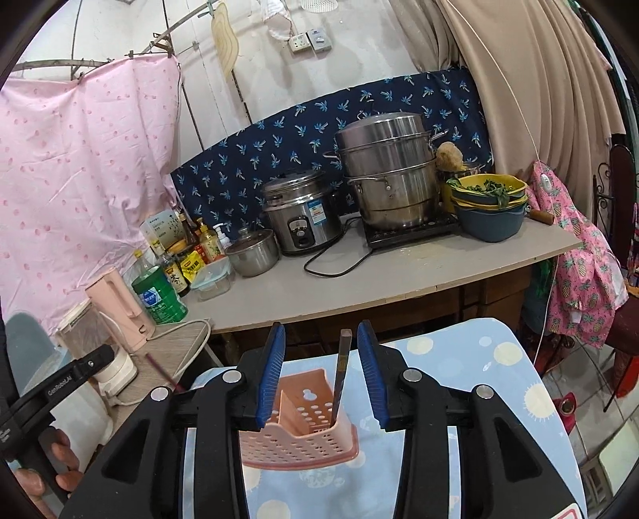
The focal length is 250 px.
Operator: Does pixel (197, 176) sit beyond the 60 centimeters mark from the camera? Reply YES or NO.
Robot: YES
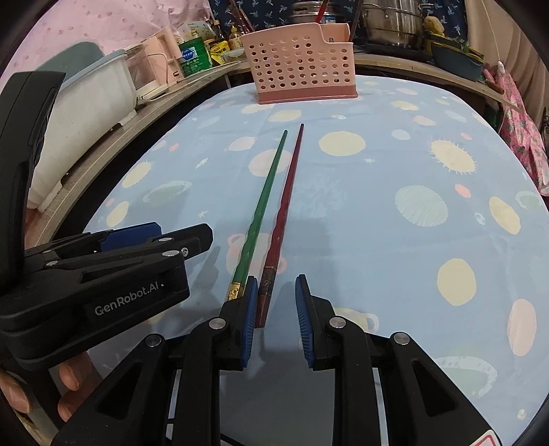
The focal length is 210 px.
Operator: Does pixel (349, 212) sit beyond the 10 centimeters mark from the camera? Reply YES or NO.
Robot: YES
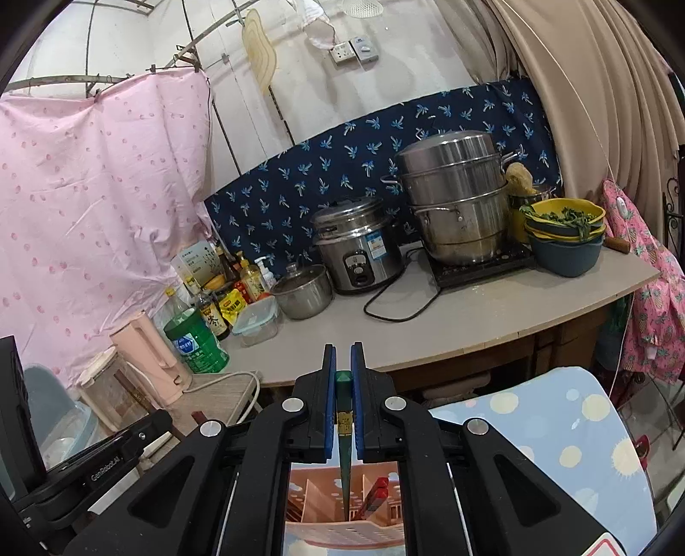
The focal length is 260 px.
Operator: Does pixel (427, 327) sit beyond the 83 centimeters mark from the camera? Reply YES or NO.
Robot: NO
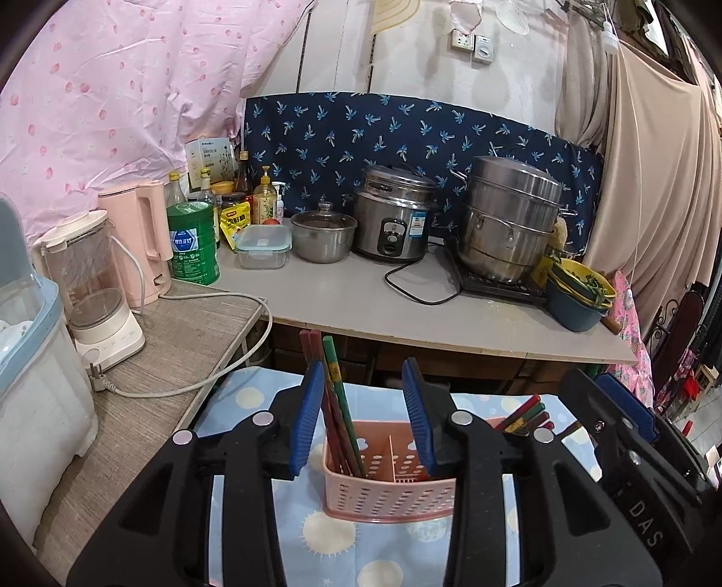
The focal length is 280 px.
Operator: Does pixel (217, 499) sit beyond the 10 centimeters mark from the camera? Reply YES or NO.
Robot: YES
